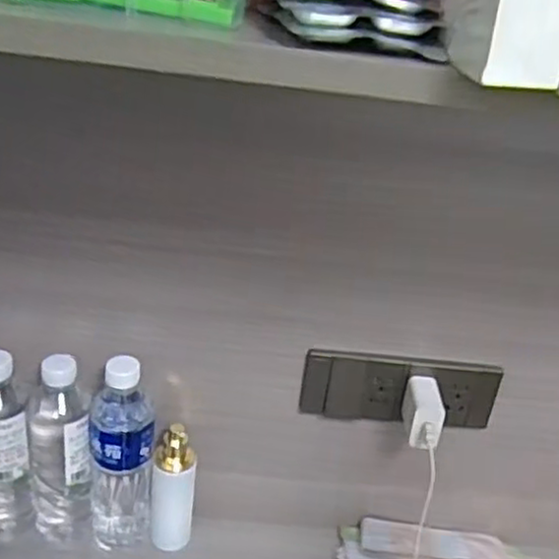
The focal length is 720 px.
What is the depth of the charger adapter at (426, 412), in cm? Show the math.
Opposite edges: (429, 376), (419, 449)
True span ~ 7.2 cm
Apparent span = sqrt((429 - 419)**2 + (449 - 376)**2) = 74 px
Distance from the camera = focal length * true span / apparent span = 720 * 7.2 / 74 = 70.1 cm
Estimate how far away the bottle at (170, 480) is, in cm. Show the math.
Opposite edges: (179, 423), (169, 552)
True span ~ 13.5 cm
Apparent span = sqrt((179 - 169)**2 + (552 - 423)**2) = 129 px
Distance from the camera = focal length * true span / apparent span = 720 * 13.5 / 129 = 75.3 cm
